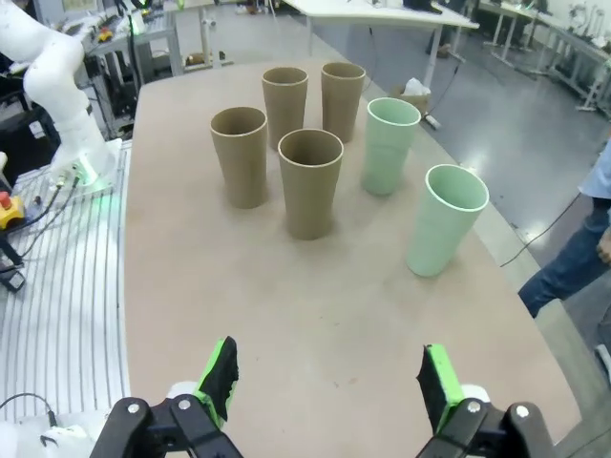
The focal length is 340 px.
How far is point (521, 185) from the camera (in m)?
2.062
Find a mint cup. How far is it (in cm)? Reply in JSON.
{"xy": [440, 212], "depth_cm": 39.5}
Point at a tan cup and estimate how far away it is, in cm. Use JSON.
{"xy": [242, 185], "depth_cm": 54.4}
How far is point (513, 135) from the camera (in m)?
2.472
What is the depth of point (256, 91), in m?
0.870
